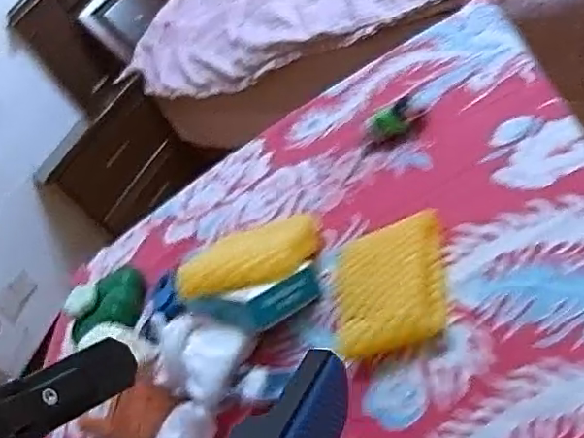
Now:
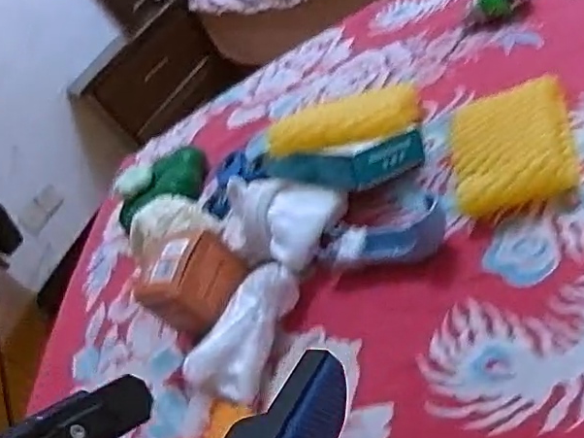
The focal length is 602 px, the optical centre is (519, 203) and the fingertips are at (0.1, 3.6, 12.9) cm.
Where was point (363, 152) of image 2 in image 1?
[257, 297]
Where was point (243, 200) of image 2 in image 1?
[163, 339]
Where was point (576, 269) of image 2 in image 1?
[440, 416]
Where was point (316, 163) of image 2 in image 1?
[221, 305]
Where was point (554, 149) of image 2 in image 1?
[421, 295]
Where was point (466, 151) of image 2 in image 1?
[348, 294]
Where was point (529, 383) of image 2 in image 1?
out of view
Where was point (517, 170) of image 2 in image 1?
[388, 318]
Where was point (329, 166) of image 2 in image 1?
[232, 308]
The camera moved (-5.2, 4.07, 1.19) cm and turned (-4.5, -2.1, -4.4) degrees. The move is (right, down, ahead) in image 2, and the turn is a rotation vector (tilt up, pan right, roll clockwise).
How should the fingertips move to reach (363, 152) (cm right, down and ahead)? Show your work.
Same point in image 1: (257, 297)
Lens distortion: too large to triangulate
Depth: about 28.7 cm
Right of the camera: about -7.6 cm
Down from the camera: about -2.5 cm
Offset = (right, down, depth) - fingertips = (-7.6, -2.5, 28.7) - (0.1, 3.6, 12.9) = (-7.7, -6.1, 15.8) cm
If I closed now, would that point be between the fingertips? no
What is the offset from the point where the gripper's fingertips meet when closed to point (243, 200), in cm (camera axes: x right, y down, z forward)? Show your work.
Same point in image 1: (163, 339)
Lens distortion: too large to triangulate
Depth: about 29.8 cm
Right of the camera: about -14.7 cm
Down from the camera: about -0.2 cm
Offset = (right, down, depth) - fingertips = (-14.7, -0.2, 29.8) - (0.1, 3.6, 12.9) = (-14.8, -3.8, 16.9) cm
If I closed now, would that point be between the fingertips? no
